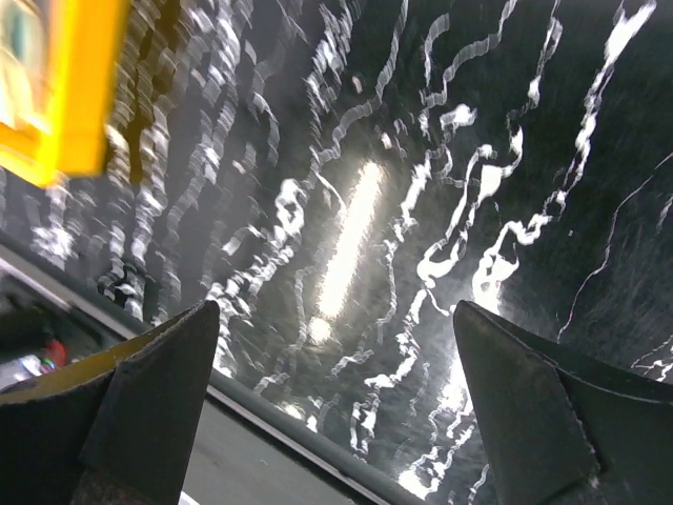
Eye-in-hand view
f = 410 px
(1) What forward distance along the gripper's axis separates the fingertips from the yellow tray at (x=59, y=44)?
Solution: 11.2 inches
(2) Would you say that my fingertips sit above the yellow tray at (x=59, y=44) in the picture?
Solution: no
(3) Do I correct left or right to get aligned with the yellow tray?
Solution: left
